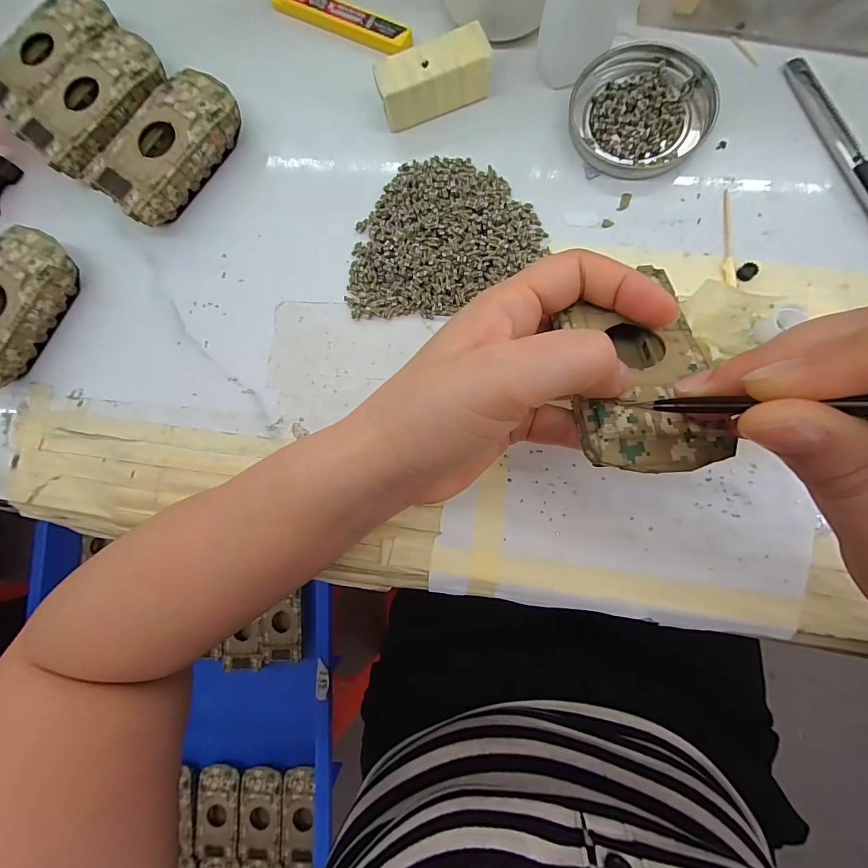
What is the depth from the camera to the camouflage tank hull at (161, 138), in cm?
25.6
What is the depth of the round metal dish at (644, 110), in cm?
23.5
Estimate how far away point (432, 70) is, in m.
0.23
